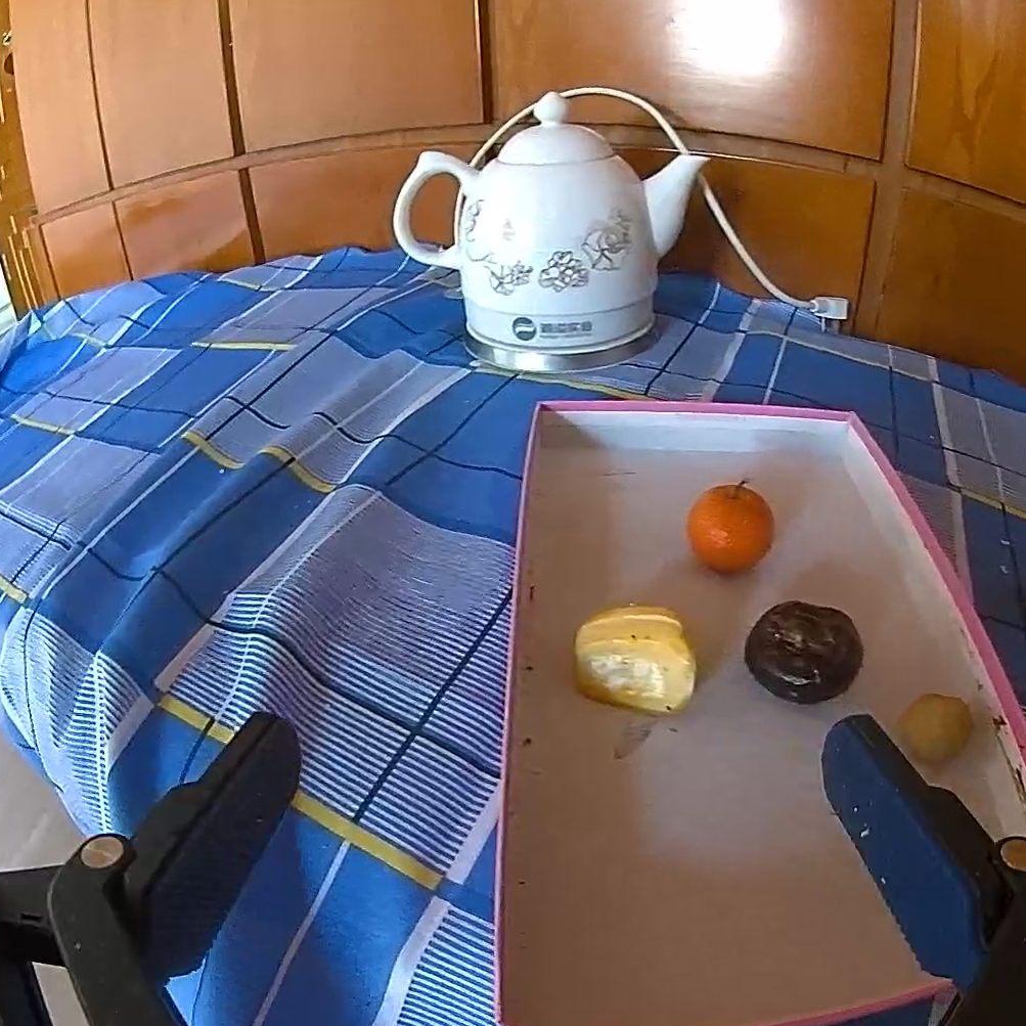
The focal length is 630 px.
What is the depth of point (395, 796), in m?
0.20
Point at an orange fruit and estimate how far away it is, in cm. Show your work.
Pixel: (731, 523)
Edges: (698, 559), (761, 496)
Apparent size = √((761 - 698)² + (559 - 496)²) = 89 px
Actual size ≈ 4.0 cm
Depth = focal length × actual size / apparent size = 630 × 4.0 / 89 = 28.3 cm
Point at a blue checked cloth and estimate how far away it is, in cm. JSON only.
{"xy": [266, 545], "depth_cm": 30.6}
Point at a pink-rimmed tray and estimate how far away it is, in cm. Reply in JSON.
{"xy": [686, 892], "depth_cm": 17.5}
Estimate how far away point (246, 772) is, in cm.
8.3
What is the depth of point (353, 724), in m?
0.23
